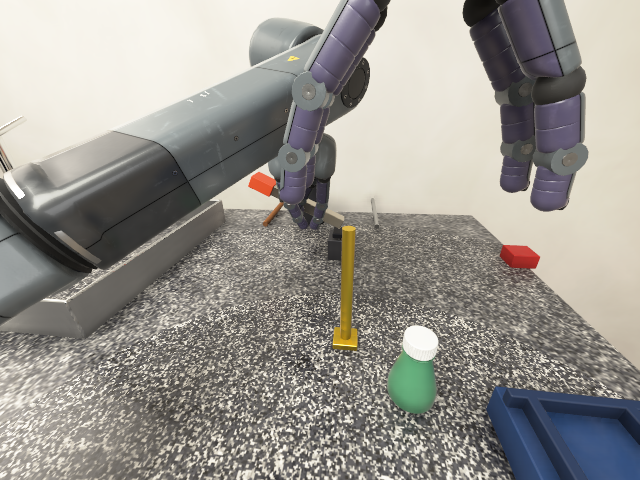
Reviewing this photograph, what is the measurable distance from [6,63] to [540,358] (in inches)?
66.18

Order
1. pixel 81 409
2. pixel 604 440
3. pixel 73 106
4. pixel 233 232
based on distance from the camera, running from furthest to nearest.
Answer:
pixel 73 106 → pixel 233 232 → pixel 81 409 → pixel 604 440

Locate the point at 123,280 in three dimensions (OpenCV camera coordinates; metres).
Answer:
(-0.344, 0.071, 0.463)

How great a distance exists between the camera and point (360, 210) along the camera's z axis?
3.238ft

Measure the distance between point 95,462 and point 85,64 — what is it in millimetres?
1168

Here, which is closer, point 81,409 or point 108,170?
point 108,170

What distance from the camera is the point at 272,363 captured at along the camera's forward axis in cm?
35.6

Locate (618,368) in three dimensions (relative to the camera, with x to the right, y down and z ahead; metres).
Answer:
(0.383, 0.165, 0.340)

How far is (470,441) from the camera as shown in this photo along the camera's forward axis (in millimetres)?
269

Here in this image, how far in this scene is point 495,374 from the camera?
0.34 m

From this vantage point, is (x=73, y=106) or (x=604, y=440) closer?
(x=604, y=440)

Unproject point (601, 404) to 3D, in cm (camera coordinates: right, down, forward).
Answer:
(25.8, 15.1, 24.3)

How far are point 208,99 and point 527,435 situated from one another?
0.40 metres

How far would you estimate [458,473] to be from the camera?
245mm

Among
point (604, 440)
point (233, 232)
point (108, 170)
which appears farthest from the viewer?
point (233, 232)

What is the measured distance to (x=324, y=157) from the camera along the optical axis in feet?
1.31

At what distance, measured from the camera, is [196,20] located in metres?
0.79

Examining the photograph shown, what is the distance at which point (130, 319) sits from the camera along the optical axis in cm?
43.8

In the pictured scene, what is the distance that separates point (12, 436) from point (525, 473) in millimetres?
505

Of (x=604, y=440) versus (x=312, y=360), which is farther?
(x=312, y=360)

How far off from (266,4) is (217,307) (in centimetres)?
84.2

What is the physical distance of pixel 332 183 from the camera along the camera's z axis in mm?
956

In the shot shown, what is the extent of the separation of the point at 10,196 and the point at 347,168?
2.798 ft
